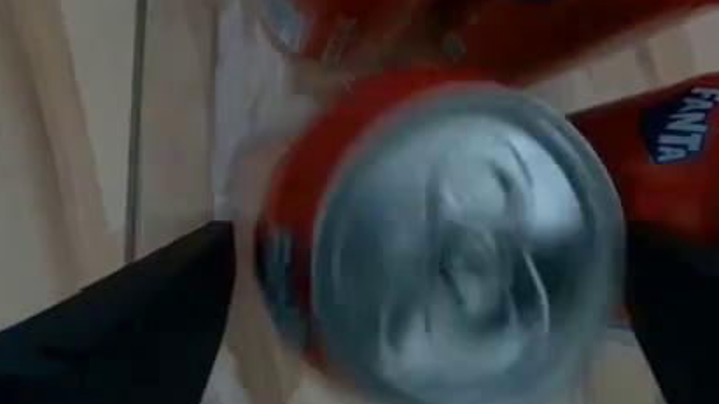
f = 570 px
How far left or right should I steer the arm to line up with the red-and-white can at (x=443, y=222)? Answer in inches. 0.1 inches right
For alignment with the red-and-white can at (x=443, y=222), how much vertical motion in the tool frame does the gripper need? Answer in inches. 0.6 inches up
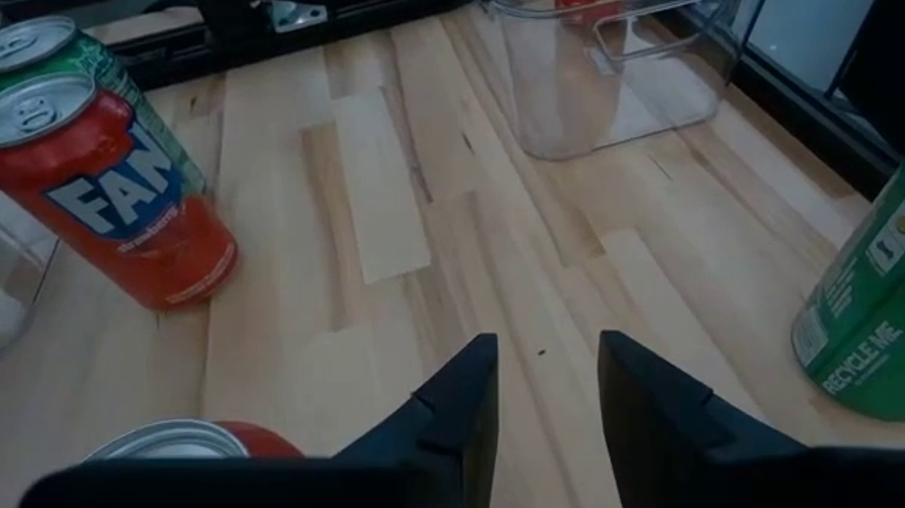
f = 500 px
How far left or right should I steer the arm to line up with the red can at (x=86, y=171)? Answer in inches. 7.4 inches left
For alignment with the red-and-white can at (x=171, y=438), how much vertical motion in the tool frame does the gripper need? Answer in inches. 0.9 inches down
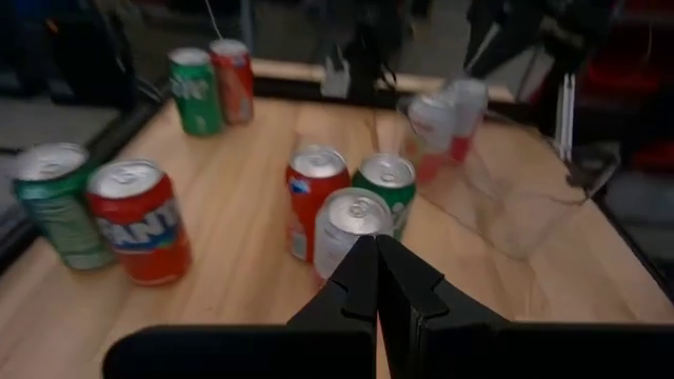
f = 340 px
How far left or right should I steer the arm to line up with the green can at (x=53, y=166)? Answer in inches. 10.0 inches left
